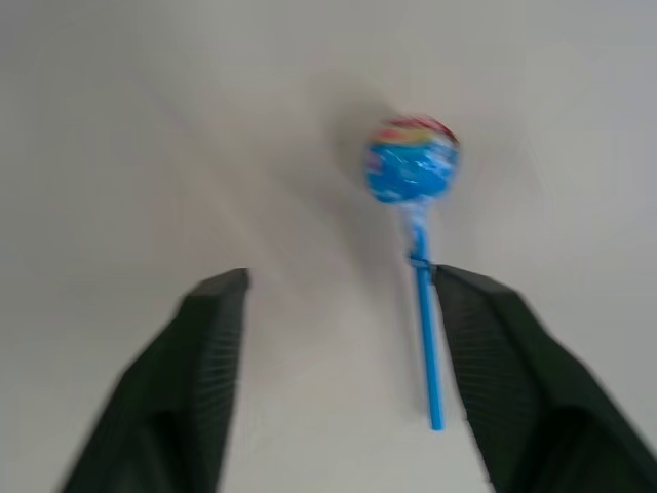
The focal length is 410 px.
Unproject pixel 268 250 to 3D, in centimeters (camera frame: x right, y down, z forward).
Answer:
(-1.6, 0.2, 12.0)

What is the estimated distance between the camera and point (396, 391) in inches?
4.52

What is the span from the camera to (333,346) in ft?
0.380

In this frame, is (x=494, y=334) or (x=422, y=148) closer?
(x=494, y=334)

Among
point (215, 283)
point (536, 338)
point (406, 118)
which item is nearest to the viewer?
point (536, 338)

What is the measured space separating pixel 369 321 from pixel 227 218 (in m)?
0.052

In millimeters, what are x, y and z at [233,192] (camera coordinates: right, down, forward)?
(-27, -15, 120)

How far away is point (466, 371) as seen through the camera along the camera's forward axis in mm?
82

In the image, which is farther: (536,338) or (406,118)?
(406,118)

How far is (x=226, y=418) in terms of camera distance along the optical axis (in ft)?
0.255

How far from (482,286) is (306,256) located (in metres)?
0.054

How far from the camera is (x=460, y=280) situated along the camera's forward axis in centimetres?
8.7

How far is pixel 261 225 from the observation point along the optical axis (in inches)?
4.73

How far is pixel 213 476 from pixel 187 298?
0.033 metres

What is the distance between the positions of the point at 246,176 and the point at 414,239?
5.2cm

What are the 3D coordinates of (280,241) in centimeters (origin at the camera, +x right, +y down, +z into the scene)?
(-1.2, 0.0, 12.0)

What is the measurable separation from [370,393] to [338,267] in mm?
37

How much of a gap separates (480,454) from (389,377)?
0.042 m

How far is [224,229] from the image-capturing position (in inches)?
4.72

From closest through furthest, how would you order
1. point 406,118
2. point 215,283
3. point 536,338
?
point 536,338 < point 215,283 < point 406,118

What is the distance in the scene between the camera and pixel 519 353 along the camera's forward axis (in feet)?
0.212

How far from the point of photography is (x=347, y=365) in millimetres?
115

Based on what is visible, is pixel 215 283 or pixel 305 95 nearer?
pixel 215 283
